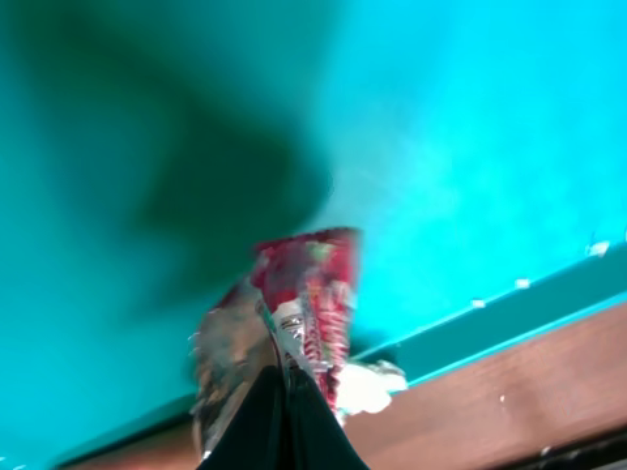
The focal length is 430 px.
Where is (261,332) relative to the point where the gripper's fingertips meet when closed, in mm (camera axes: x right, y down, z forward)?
(-7, -8, 16)

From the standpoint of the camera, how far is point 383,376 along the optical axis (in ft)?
0.621

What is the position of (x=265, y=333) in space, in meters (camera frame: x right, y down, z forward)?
(-0.013, 0.026, 0.110)

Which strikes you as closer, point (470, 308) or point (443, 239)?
point (443, 239)

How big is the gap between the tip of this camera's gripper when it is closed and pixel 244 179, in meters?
0.071

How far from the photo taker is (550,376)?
0.805 ft

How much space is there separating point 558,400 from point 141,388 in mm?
241

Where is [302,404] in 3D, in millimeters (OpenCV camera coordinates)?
(-2, 29, 73)

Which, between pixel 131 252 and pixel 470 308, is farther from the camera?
pixel 470 308

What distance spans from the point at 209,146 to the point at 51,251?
7.3 cm

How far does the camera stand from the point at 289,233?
0.156m

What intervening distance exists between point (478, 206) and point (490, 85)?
4.6 centimetres

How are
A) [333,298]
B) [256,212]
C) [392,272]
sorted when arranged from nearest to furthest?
[333,298]
[256,212]
[392,272]

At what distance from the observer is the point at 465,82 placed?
0.131 meters

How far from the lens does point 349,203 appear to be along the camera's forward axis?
0.500 feet

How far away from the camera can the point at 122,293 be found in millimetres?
164

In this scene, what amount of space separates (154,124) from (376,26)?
0.070 metres

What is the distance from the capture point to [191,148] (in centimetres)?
13.1

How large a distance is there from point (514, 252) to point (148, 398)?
18.4 centimetres

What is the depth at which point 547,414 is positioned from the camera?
273mm

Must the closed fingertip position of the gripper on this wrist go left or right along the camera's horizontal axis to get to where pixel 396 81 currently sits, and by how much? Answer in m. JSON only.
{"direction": "right", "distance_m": 0.032}

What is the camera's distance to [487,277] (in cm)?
18.5

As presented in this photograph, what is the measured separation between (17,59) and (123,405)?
0.169 m

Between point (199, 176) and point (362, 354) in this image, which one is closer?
point (199, 176)

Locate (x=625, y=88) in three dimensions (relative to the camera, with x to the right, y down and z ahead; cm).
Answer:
(9.8, -4.6, 13.9)

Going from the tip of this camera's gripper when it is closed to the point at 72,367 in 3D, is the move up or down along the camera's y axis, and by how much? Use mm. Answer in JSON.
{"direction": "down", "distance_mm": 27}

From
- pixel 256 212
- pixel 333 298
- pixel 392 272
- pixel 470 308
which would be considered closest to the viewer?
pixel 333 298
